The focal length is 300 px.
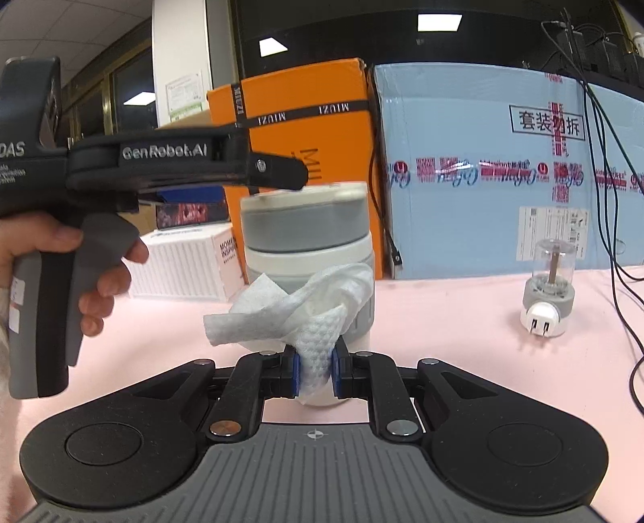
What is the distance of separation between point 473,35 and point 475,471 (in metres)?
4.545

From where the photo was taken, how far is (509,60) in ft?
8.614

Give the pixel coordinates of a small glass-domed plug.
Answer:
(549, 293)

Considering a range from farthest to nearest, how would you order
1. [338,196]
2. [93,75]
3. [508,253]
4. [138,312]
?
[93,75]
[138,312]
[508,253]
[338,196]

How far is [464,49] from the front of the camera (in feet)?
8.943

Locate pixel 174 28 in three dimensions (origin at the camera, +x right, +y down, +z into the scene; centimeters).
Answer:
(-97.9, -170.5, 144.4)

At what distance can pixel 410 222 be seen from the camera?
1.177 feet

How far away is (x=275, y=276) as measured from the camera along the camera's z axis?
6.29 inches

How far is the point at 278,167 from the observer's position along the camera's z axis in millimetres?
153

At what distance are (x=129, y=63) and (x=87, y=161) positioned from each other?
3.357 metres

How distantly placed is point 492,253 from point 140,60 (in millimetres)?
3347

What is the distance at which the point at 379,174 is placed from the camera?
1.156ft

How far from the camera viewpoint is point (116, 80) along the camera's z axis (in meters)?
2.229

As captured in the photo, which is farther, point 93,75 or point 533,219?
point 93,75

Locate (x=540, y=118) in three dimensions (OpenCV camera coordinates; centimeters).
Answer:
(29.4, -19.5, 26.7)

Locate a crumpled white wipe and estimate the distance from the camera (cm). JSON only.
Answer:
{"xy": [299, 305], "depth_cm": 11.9}

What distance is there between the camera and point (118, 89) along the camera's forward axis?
228.1 cm

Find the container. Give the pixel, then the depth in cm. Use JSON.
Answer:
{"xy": [307, 241], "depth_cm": 15.3}

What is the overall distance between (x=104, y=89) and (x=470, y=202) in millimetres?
3591
